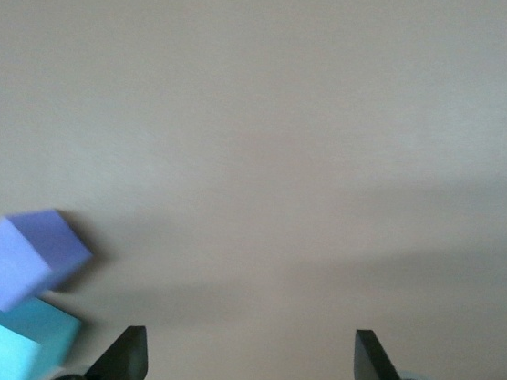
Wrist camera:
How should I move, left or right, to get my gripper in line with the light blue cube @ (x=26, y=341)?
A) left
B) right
A) left
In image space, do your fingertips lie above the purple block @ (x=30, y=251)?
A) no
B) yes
A) no
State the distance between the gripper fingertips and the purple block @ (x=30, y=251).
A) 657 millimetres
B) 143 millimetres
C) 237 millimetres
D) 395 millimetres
C) 237 millimetres
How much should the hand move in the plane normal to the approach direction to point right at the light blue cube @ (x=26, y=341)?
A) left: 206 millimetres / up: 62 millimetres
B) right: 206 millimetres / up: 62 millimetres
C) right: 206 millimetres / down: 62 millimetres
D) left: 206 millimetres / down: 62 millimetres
D) left: 206 millimetres / down: 62 millimetres
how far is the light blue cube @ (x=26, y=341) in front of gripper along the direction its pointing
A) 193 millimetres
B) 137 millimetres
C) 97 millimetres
B) 137 millimetres
